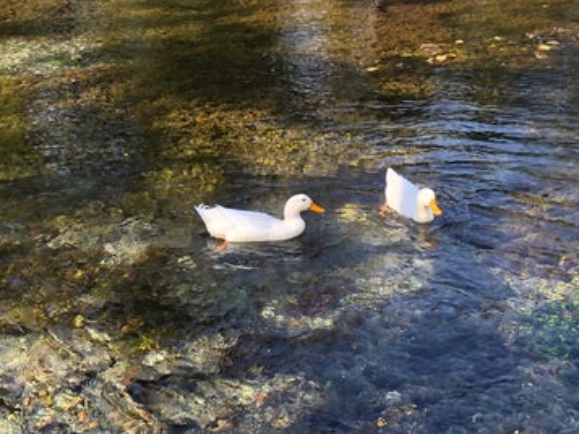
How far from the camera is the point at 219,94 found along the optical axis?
11571 mm

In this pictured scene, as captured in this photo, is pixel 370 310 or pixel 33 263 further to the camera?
pixel 33 263

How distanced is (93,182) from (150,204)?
3.09 feet

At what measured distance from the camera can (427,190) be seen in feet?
22.5

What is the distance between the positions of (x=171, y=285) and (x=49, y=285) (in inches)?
36.8

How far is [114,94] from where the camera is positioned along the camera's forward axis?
11751mm

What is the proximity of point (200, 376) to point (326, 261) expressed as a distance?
1751 millimetres

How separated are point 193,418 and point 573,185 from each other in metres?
4.49

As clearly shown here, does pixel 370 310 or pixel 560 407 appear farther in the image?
pixel 370 310

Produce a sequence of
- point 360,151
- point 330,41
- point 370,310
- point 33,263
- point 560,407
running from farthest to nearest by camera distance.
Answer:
point 330,41 > point 360,151 > point 33,263 > point 370,310 > point 560,407

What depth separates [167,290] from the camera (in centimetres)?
629

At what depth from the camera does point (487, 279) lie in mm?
6106

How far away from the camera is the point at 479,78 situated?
11.5 metres

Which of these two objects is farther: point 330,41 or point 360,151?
point 330,41

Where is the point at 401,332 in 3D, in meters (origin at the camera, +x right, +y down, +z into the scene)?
(0.75, 0.78, 5.49)

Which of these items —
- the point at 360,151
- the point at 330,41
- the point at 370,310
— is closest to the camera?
the point at 370,310

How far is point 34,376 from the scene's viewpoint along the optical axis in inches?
211

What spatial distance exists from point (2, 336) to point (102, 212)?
2.06 m

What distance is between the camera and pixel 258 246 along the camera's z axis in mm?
6954

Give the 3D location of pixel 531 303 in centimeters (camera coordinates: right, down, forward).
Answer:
(170, 61, 570)

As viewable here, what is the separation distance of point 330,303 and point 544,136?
4159 mm

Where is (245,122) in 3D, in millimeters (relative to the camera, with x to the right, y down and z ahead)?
(-533, -1170, 10293)

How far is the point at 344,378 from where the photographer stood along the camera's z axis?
16.7 ft
